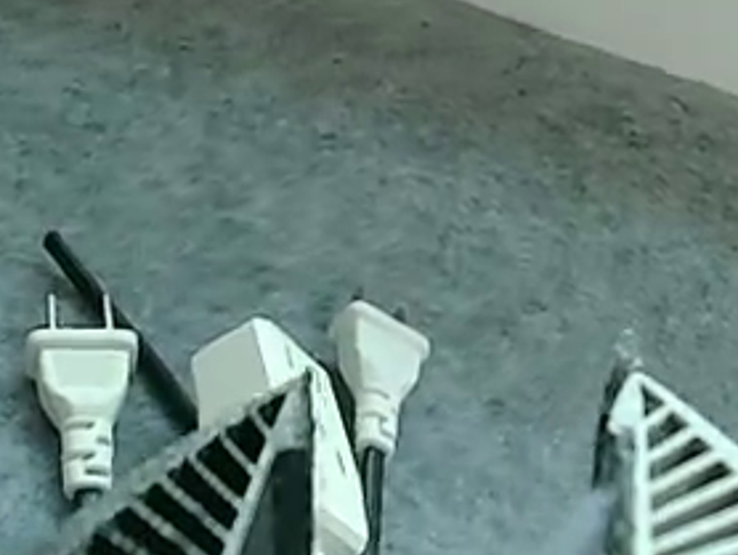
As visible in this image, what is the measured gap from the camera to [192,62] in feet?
1.220

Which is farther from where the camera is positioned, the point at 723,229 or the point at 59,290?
the point at 723,229

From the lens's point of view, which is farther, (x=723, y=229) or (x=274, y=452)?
(x=723, y=229)

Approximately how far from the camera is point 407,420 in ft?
0.922

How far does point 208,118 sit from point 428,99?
80mm

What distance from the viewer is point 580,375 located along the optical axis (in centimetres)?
31.1

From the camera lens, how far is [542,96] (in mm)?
416

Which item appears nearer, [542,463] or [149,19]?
[542,463]

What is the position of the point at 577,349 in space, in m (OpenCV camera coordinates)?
(0.055, 0.019, 0.319)

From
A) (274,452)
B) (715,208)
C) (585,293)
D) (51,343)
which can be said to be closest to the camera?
(274,452)

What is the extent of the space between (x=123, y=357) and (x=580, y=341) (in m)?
0.127

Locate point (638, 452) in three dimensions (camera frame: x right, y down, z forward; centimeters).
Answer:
(2.6, 1.7, 11.4)

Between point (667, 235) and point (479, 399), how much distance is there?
0.112 m

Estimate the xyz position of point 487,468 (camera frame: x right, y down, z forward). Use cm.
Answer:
(2.7, 4.4, 27.7)

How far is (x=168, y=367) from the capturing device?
0.273 meters

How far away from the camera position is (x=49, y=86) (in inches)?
13.45

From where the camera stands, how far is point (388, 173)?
1.167ft

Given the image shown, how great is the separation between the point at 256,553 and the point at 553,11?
1.188 ft

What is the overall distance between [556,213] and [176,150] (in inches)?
4.57

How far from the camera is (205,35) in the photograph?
386mm

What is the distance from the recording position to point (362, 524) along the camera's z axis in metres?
0.230

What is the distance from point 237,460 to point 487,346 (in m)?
0.193

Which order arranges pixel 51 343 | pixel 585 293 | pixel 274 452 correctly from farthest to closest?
pixel 585 293 > pixel 51 343 > pixel 274 452
